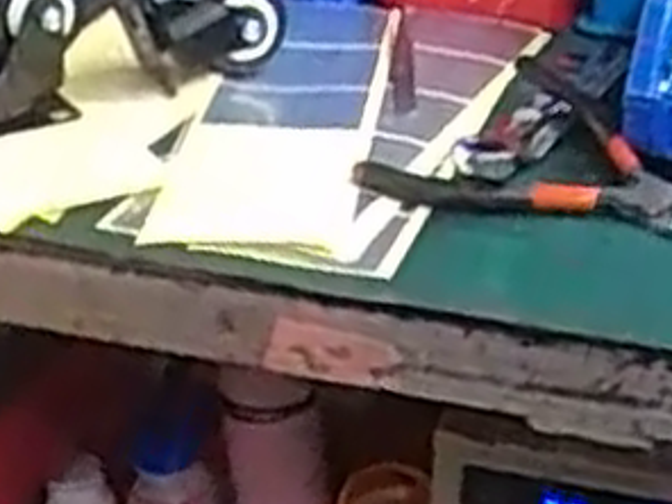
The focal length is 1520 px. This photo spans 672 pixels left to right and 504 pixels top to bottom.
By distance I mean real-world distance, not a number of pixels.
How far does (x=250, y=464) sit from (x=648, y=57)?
491 millimetres

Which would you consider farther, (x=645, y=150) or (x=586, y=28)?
(x=586, y=28)

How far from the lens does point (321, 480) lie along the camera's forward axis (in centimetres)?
103.5

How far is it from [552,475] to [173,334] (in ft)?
1.016

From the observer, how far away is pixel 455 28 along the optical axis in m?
0.849

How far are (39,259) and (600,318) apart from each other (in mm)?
235

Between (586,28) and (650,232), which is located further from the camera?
(586,28)

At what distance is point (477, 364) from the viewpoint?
1.896 feet

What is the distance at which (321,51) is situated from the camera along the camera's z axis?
798mm

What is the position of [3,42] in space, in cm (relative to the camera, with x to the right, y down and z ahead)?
(-15.8, -10.0, 74.9)

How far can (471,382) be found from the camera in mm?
584

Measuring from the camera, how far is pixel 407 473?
1014 millimetres

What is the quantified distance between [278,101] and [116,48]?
0.097 metres

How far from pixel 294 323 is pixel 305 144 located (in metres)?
0.133

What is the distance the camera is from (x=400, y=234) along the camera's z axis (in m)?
0.638

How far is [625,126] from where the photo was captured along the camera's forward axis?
682mm

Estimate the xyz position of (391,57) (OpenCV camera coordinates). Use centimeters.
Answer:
(3.0, -10.1, 80.2)

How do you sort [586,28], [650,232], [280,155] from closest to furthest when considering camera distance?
[650,232]
[280,155]
[586,28]

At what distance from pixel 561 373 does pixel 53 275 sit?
216 mm

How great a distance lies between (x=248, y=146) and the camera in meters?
0.714

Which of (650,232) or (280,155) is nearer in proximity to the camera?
(650,232)

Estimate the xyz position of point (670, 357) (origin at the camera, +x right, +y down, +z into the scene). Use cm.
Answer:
(12.1, 3.8, 54.2)

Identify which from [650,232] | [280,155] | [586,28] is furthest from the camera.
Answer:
[586,28]
